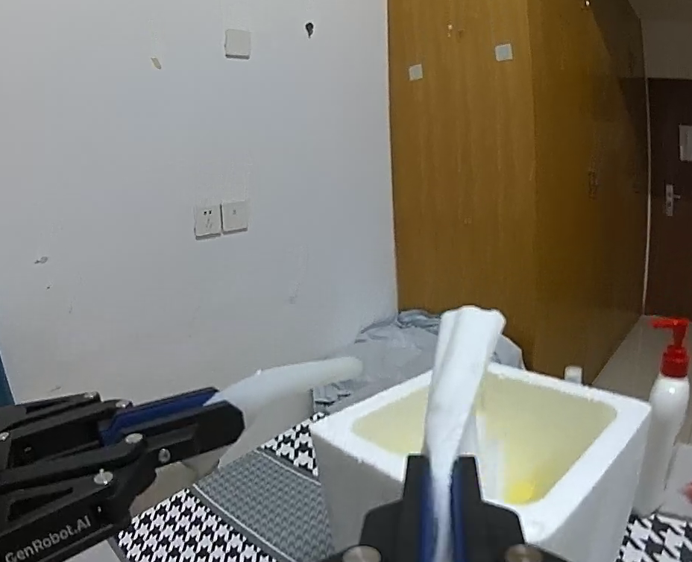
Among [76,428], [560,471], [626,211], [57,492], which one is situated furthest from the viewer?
[626,211]

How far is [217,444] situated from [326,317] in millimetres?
1406

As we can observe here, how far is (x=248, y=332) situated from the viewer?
4.447ft

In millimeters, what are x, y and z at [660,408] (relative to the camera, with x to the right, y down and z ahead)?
(272, 105, 319)

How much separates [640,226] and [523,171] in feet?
7.163

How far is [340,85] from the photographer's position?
152.0cm

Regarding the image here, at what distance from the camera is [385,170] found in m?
1.726

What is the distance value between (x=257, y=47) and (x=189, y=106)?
0.302 metres

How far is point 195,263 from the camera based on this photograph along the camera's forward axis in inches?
48.01

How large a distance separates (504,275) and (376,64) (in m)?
0.941

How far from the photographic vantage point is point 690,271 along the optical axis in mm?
2911

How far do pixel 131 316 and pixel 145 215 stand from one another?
25.4cm

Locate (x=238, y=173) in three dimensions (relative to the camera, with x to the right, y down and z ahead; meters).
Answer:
(-0.318, -0.316, 1.290)

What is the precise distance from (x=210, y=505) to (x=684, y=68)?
407.4 cm

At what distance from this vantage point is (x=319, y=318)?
5.121ft

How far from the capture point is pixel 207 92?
118.5cm

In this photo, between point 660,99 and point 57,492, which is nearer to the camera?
point 57,492

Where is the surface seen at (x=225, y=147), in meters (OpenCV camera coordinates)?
(-0.354, -0.384, 1.249)

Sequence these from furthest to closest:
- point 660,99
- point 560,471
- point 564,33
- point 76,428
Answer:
point 660,99 > point 564,33 > point 560,471 > point 76,428

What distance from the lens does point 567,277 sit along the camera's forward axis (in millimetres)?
1678

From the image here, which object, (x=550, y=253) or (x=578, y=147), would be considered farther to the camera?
(x=578, y=147)

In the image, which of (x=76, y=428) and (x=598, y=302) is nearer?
(x=76, y=428)

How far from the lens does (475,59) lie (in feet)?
4.641
